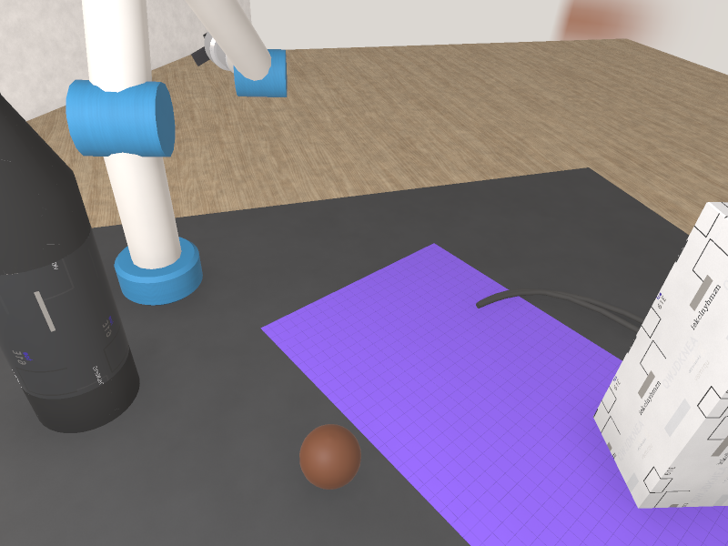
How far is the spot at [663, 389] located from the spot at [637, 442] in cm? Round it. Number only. 5
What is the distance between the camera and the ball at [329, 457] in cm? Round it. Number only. 33
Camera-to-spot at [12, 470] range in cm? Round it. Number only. 36
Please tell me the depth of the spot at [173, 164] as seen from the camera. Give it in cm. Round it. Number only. 259
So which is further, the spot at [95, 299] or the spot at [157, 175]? spot at [157, 175]
